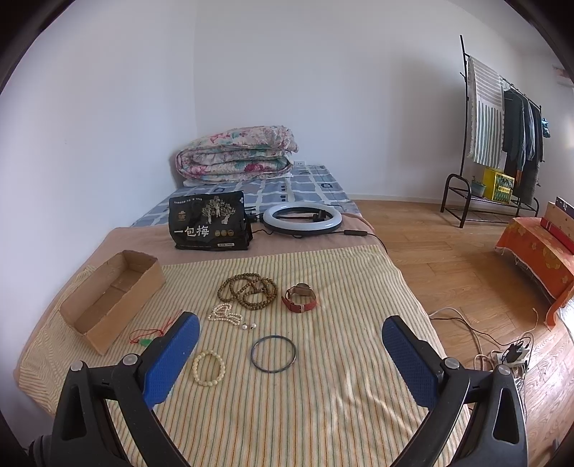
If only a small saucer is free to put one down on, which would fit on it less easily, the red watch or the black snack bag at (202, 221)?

The black snack bag

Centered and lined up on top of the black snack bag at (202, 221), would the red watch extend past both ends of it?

No

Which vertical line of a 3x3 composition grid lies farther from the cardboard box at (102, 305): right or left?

Right

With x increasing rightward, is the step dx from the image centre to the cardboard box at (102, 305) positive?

No

